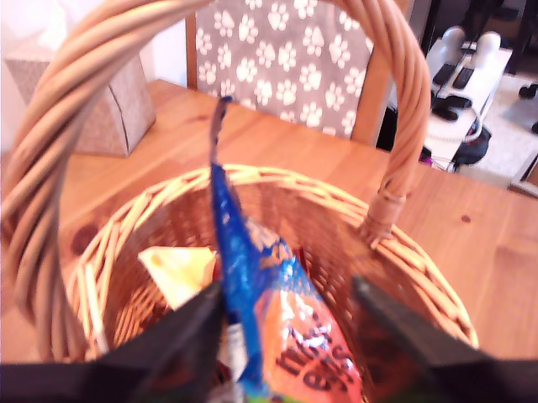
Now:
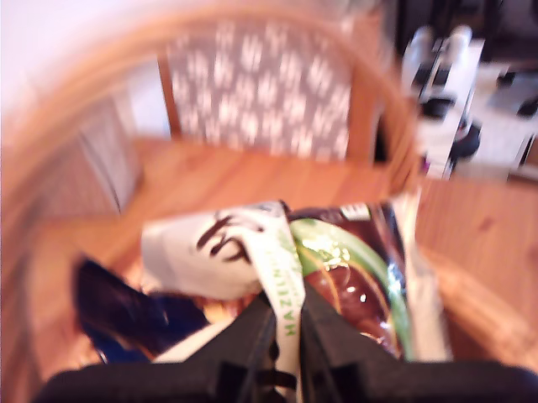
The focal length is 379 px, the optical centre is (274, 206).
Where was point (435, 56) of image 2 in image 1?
[463, 54]
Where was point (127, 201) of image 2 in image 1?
[136, 144]
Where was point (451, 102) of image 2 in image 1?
[469, 102]
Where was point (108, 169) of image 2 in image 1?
[123, 109]
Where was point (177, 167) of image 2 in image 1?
[188, 120]
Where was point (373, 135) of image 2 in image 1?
[379, 120]
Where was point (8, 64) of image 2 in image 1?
out of view
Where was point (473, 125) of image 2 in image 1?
[483, 133]
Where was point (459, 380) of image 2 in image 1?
on the gripper
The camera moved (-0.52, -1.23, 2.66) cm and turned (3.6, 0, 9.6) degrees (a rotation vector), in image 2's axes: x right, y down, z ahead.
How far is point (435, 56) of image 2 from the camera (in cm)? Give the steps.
Same point in image 1: (463, 54)
Lens distortion: small
With the camera's turn undone = (463, 54) rotated by (-3.6, 0, -9.6) degrees = (433, 53)
Disparity in y = 53 - 56 = -3 px, too small to triangulate
Depth ≈ 153.8 cm
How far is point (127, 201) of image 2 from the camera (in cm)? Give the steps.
Same point in image 1: (136, 144)
Lens distortion: small
With the camera's turn undone = (136, 144) rotated by (-3.6, 0, -9.6) degrees = (130, 192)
Disparity in y = 192 - 201 = -9 px, too small to triangulate
Depth ≈ 47.0 cm
